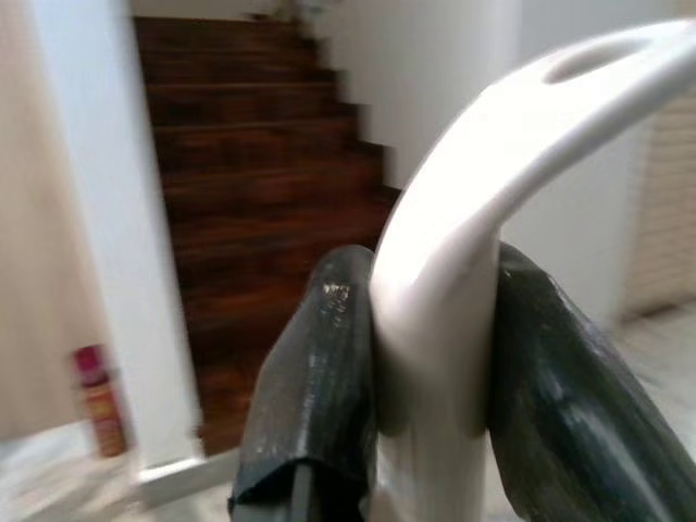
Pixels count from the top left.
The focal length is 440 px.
Looking at this photo, is the spot at (134, 387) or the spot at (516, 308) farther from where the picture was taken?
the spot at (134, 387)
Along the viewing direction, how far away is the spot at (32, 38)?
80 cm
Checking: how far is the spot at (386, 350) from my camera right now?
7 cm
From where this photo was taken, how far away is the spot at (149, 245)?
90 cm
hey which is further back, the spot at (106, 168) or the spot at (442, 473)
the spot at (106, 168)
Give an estimate of the distance between the spot at (149, 245) and the spot at (386, 350).
93 cm
